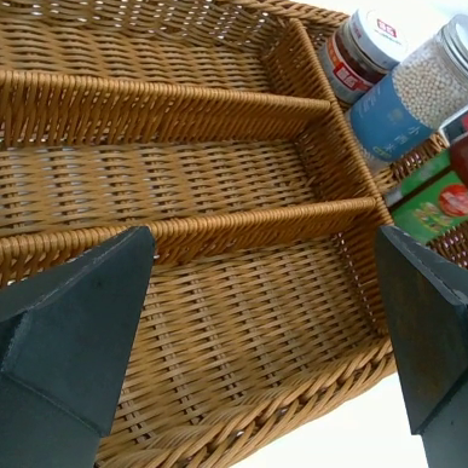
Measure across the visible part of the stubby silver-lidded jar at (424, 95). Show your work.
Real span ≈ 5.3 cm
Opposite edges: (401, 63), (444, 121)
Span in the image = √((444 - 401)² + (121 - 63)²) = 72 px
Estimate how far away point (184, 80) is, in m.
0.36
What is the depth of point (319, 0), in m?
0.56
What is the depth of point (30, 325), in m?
0.08
